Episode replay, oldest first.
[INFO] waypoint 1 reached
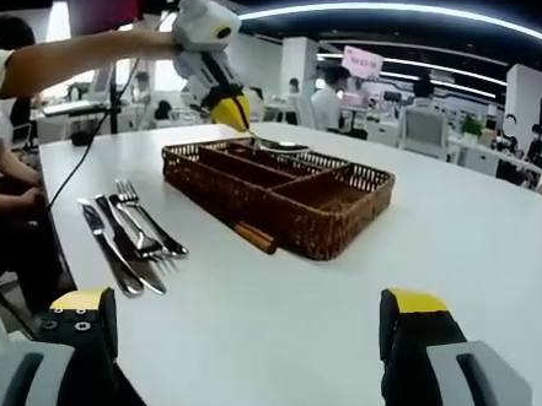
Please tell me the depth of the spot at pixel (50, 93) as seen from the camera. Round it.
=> It's 2.23 m away.
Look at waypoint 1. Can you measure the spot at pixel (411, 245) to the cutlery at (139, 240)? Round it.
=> My estimate is 0.33 m.
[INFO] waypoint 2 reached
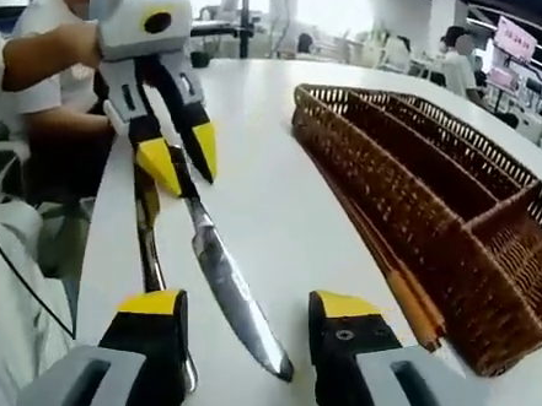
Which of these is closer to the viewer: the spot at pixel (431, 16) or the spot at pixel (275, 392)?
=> I'd say the spot at pixel (275, 392).
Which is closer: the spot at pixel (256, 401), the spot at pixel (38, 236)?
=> The spot at pixel (256, 401) is nearer.
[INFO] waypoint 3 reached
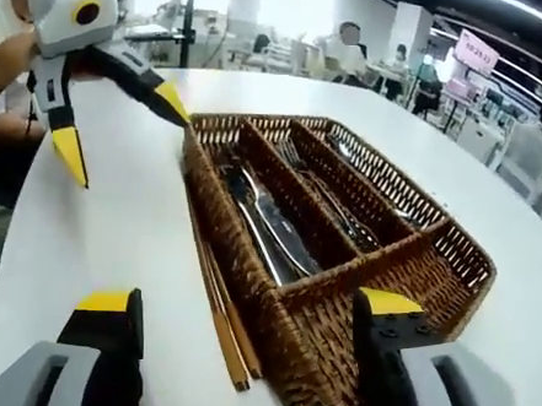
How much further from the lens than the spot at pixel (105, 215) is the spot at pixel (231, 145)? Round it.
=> Something like 0.14 m.
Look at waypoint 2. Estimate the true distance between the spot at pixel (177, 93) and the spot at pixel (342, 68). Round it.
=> About 0.74 m apart.
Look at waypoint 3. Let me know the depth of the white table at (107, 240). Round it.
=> 0.19 m from the camera.
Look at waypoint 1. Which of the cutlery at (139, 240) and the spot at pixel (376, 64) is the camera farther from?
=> Farther: the spot at pixel (376, 64)
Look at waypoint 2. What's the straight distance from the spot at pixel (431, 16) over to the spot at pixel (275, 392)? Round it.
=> Around 6.25 m, point to point.
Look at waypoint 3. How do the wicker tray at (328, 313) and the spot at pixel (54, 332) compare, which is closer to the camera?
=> The spot at pixel (54, 332) is closest.
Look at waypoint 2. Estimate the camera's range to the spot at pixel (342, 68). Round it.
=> That's 0.76 m.
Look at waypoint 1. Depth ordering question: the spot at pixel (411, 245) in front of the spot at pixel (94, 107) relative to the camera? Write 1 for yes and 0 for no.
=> 1
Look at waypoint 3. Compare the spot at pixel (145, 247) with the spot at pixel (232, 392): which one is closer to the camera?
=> The spot at pixel (232, 392) is nearer the lens.
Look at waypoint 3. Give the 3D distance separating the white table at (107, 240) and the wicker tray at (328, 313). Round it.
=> I get 0.20 m.
